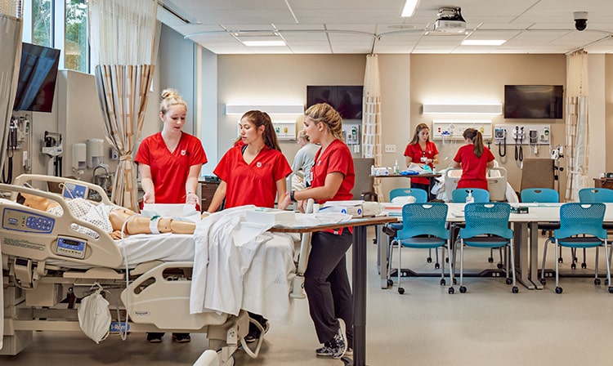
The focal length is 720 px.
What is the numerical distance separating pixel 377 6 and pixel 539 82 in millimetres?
5277

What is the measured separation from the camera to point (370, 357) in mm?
4402

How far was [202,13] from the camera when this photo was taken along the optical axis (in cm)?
830

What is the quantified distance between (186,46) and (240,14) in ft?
11.1

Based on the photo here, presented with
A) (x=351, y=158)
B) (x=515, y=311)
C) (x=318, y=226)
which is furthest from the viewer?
(x=515, y=311)

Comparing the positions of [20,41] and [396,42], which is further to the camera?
[396,42]

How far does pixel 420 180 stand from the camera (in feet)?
32.7

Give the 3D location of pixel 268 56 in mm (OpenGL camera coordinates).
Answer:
(-641, 2129, -12062)

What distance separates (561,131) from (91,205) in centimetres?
956

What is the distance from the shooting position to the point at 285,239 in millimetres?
3850

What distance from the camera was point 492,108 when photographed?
11867mm

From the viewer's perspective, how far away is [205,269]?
3.76 meters

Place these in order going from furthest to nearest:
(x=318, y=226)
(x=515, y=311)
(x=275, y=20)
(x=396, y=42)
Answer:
(x=396, y=42) > (x=275, y=20) > (x=515, y=311) > (x=318, y=226)

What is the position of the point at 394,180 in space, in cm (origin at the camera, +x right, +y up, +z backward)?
(148, 3, -1209)

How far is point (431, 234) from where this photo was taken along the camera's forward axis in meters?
6.29

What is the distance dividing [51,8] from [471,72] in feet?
23.3

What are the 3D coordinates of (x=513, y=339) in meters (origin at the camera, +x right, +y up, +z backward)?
(1.39, -1.05, -4.81)

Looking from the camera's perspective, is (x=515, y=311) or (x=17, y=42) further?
(x=515, y=311)

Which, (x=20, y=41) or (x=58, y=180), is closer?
(x=20, y=41)

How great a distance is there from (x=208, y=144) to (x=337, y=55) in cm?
263

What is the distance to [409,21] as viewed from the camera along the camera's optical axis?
8.71 meters

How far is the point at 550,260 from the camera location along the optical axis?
7879 millimetres

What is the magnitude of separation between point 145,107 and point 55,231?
290 cm
